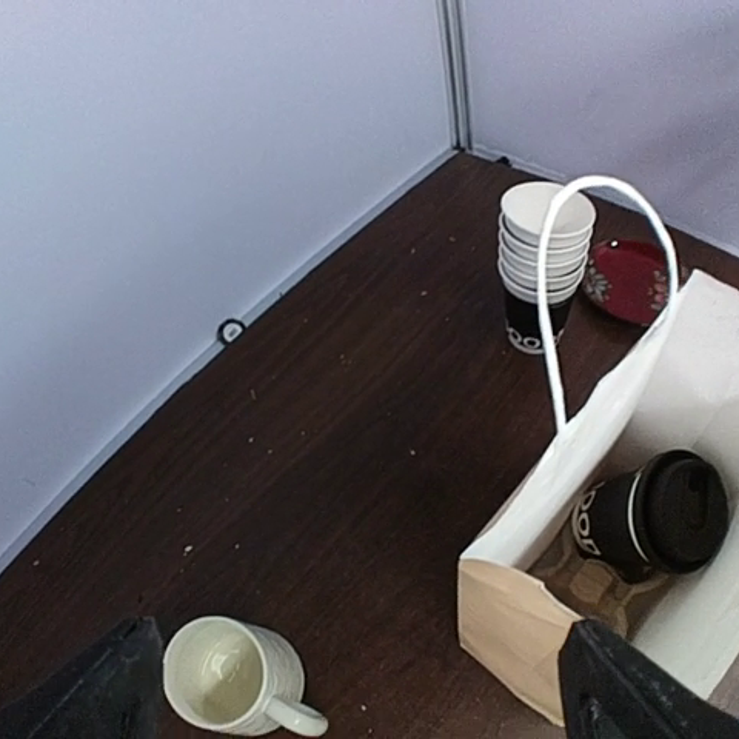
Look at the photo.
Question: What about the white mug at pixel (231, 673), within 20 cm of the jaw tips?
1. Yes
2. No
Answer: 2.

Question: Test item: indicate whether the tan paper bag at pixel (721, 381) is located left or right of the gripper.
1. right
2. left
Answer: 1.

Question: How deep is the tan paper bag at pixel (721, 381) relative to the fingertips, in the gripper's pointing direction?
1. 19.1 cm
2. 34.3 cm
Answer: 1.

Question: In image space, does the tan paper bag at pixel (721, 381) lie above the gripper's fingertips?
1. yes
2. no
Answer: 1.

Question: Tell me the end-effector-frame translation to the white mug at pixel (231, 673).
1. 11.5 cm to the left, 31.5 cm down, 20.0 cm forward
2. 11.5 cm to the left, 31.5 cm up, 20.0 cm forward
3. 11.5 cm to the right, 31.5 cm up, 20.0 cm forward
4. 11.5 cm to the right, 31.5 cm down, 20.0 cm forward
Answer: 1.

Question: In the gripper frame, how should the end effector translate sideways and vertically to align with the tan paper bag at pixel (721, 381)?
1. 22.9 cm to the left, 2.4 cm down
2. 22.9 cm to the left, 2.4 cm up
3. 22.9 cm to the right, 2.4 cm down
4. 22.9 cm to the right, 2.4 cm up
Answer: 3.

